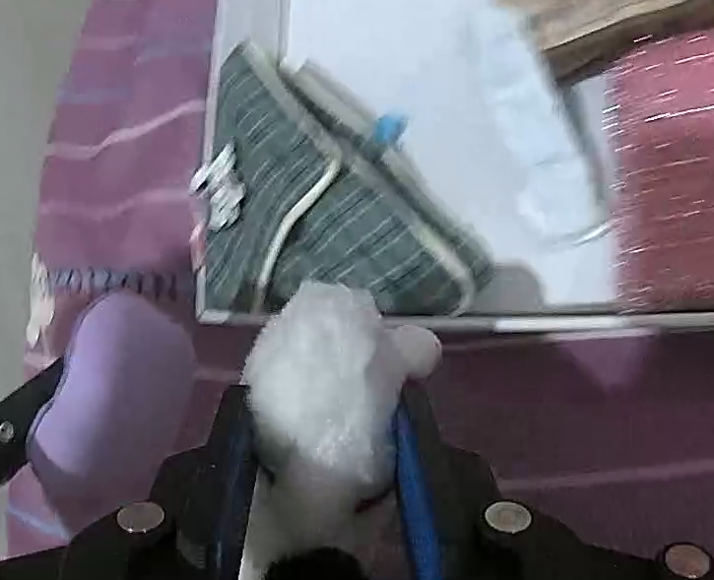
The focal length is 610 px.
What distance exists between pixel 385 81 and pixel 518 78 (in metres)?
0.084

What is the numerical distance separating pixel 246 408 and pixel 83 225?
227mm

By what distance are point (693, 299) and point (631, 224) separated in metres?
0.028

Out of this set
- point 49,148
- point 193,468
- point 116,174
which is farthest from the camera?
point 49,148

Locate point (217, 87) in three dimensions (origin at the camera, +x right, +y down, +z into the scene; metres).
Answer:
(-0.056, -0.081, 0.228)

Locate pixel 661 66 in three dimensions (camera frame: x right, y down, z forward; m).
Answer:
(0.086, -0.061, 0.146)

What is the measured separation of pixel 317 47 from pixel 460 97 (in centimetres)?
8.4

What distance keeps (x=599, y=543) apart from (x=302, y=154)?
5.77 inches

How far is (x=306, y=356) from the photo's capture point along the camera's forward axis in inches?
4.53

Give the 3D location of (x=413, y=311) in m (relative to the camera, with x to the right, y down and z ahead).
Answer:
(0.017, 0.007, 0.180)

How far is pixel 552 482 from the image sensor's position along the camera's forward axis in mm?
146

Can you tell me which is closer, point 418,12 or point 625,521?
point 625,521

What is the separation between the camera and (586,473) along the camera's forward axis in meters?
0.141

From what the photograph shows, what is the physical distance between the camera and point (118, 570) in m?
0.067

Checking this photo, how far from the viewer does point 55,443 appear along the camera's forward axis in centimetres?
14.5

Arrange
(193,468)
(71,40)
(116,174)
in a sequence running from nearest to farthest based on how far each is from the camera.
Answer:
(193,468) < (116,174) < (71,40)

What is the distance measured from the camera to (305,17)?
0.857 ft

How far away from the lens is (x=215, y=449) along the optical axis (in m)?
0.097

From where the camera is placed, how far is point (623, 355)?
0.148 m

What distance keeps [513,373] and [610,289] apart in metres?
0.037

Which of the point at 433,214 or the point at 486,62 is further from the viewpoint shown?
the point at 433,214

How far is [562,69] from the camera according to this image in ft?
0.531

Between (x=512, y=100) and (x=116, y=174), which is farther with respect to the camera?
(x=116, y=174)
